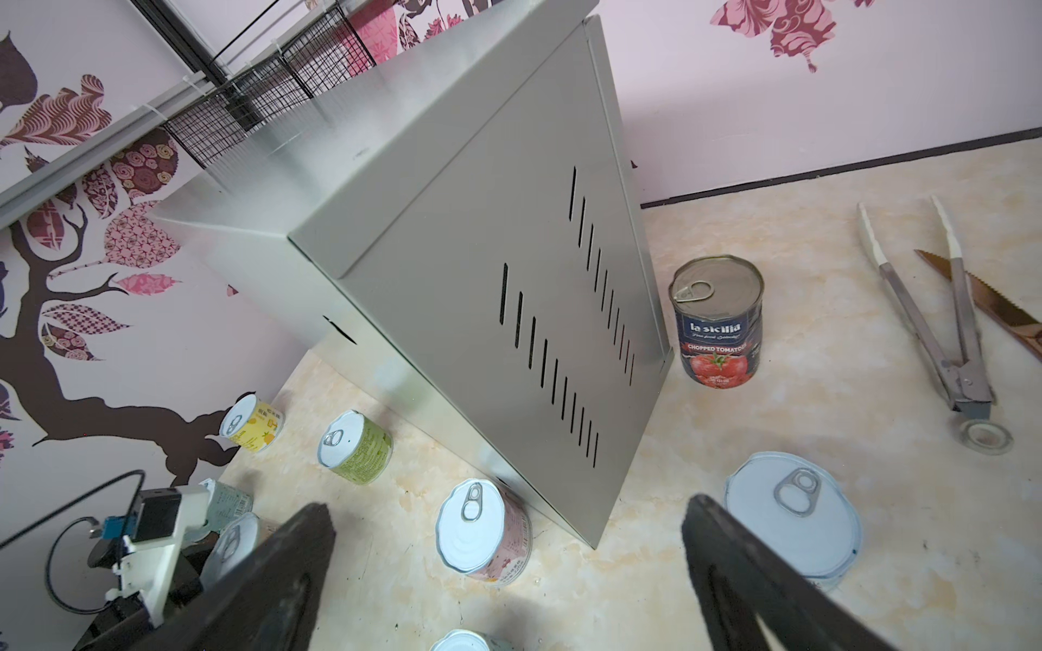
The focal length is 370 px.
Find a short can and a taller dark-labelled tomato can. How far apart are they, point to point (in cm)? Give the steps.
Short can: at (483, 530), depth ≈ 32.7 cm
Taller dark-labelled tomato can: at (718, 286), depth ≈ 32.5 cm
Difference in the image plane ≈ 29.3 cm
Depth difference = 32.7 - 32.5 = 0.2 cm
Total distance = √(difference in the image plane² + depth difference²) = √(29.3² + 0.2²) = 29.3 cm
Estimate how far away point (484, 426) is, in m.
0.191
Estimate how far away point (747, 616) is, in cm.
7.8
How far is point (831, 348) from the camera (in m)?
0.350
